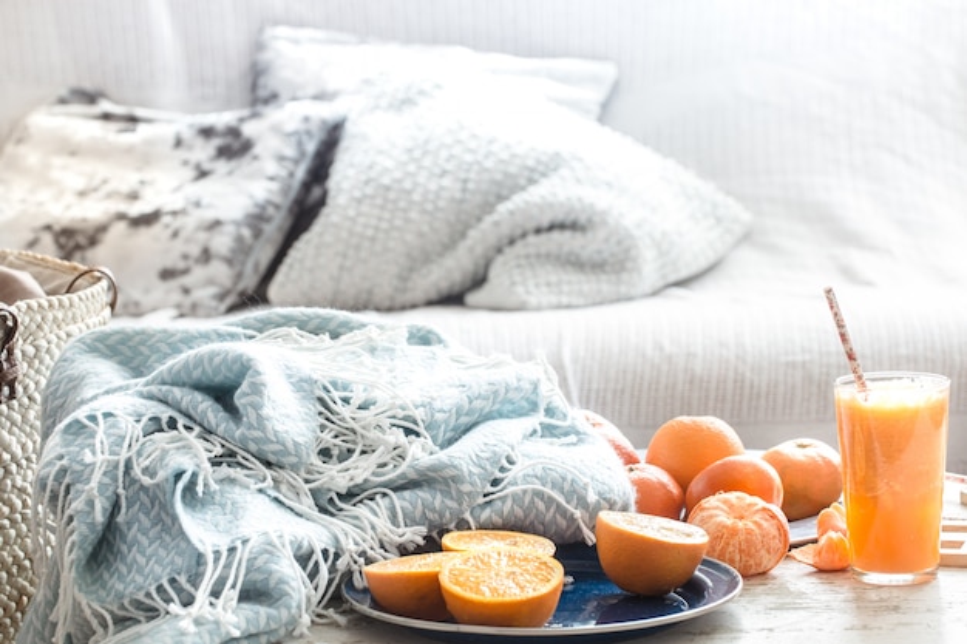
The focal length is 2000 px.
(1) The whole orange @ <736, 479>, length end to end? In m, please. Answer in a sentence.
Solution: My estimate is 0.06 metres.
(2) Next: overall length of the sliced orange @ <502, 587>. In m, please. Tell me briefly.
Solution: Roughly 0.07 metres.
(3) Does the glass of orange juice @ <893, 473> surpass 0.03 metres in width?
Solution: yep
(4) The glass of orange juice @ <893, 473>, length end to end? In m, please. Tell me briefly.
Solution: Roughly 0.14 metres at its longest.
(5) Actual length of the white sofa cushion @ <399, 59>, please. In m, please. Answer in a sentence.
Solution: It's about 0.46 metres long.
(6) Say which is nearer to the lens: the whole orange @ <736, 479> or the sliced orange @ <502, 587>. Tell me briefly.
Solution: The sliced orange.
